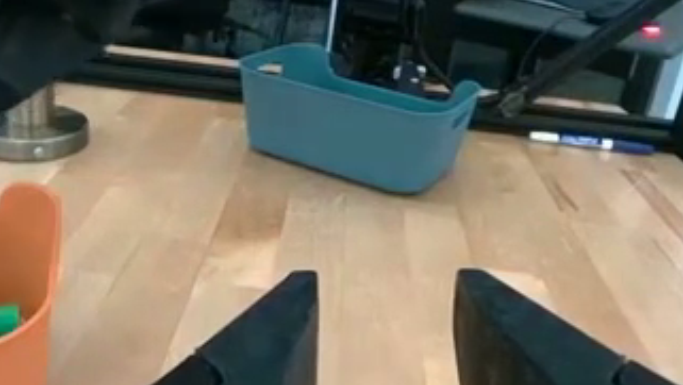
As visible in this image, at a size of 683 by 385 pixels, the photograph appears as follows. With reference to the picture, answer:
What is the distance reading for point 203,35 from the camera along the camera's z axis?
3.170 metres

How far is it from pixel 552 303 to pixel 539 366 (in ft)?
1.385

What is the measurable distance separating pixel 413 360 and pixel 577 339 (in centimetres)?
32.5

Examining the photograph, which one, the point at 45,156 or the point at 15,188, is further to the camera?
the point at 45,156

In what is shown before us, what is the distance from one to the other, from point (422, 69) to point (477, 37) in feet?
1.718

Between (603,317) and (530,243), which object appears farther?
(530,243)

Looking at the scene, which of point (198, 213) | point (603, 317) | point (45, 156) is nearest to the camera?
point (603, 317)

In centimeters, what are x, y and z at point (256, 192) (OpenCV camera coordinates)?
(-7.1, 0.0, 57.0)

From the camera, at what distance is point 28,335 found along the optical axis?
257 mm

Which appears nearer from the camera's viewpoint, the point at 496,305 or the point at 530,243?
the point at 496,305

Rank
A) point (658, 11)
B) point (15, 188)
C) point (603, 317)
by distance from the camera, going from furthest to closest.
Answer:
point (658, 11) → point (603, 317) → point (15, 188)

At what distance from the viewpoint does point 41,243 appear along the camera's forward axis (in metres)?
0.355

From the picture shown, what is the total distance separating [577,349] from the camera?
0.252 feet

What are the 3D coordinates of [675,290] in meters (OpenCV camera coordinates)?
(0.245, 0.072, 0.512)

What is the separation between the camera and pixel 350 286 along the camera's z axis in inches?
18.12

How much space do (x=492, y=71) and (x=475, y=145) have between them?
52.4 centimetres

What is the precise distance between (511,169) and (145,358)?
0.445 m

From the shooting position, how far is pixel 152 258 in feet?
1.505

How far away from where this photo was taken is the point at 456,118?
585 millimetres

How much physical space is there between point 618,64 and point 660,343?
665 millimetres

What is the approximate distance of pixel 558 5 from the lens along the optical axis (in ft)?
4.121

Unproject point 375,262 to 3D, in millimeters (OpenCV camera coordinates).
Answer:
(24, 50, 491)

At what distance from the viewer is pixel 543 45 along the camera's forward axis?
3.781 feet
